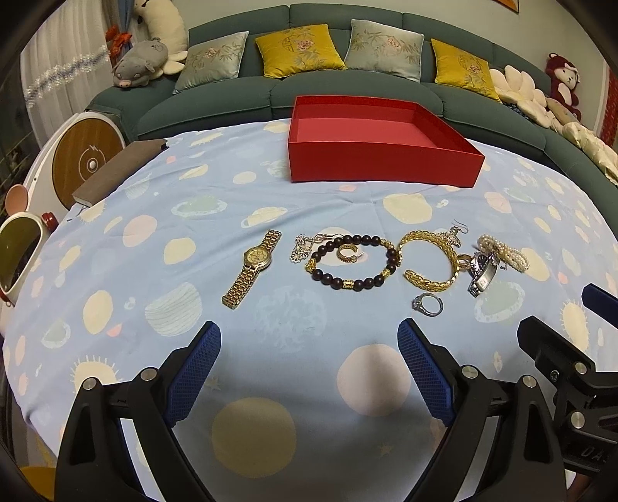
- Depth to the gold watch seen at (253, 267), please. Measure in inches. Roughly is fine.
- ~7 inches.
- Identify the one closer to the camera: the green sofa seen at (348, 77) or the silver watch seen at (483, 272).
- The silver watch.
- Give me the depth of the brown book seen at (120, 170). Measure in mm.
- ~321 millimetres.
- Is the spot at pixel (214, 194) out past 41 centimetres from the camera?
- No.
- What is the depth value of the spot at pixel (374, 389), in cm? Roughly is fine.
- ~13 centimetres.
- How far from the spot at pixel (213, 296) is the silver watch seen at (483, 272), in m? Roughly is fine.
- ~0.22 metres.
